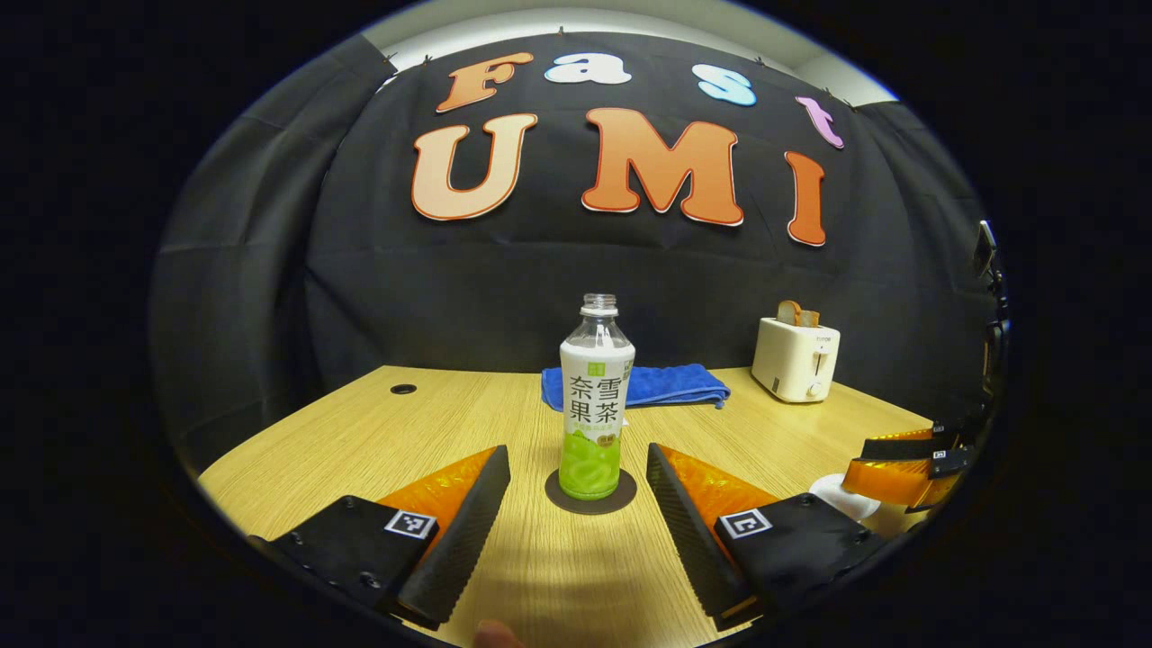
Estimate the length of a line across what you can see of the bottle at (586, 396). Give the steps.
True size ≈ 3.3 cm
Opposite edges: (563, 396), (624, 397)
Size in pixels = √((624 − 563)² + (397 − 396)²) = 61 px
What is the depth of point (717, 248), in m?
0.397
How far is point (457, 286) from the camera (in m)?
0.408
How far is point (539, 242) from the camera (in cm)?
39.5
